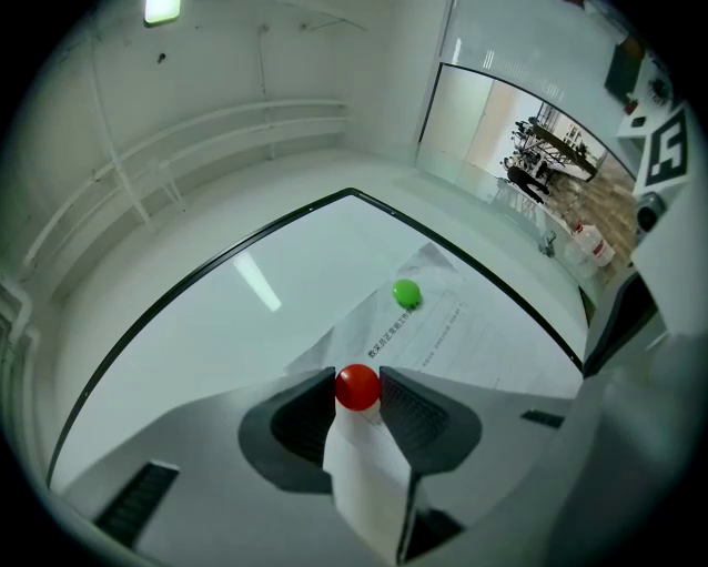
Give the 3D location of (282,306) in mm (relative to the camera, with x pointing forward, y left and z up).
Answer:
(152, 68, -22)

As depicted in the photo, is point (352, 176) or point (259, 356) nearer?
point (259, 356)

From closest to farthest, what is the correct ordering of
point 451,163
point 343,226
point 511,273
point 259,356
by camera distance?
point 259,356, point 343,226, point 511,273, point 451,163

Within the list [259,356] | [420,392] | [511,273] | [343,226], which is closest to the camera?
[420,392]

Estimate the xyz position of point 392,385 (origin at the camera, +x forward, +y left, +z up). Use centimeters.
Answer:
(8.6, -2.2, -5.8)

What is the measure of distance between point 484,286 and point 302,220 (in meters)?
0.266

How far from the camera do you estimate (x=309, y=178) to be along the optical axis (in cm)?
120.8

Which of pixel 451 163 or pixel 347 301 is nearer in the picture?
pixel 347 301

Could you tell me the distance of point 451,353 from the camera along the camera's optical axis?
0.451 ft

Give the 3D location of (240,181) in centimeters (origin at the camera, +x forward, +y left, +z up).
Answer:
(119.2, 101.2, 91.1)

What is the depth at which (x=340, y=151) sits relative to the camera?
179.6cm

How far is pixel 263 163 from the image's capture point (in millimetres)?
1495

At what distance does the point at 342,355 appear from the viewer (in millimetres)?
131

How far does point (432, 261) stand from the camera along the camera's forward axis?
195 millimetres

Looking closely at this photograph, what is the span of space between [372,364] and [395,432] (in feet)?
0.188

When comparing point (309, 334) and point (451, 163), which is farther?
point (451, 163)

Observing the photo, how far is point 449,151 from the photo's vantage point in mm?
1297

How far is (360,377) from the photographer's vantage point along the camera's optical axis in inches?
4.03

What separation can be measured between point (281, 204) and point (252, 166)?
112.4 centimetres

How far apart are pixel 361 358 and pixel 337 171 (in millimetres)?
1596

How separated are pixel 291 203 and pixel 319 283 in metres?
0.980

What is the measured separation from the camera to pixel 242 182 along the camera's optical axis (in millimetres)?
1177

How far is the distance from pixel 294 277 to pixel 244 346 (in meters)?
0.083
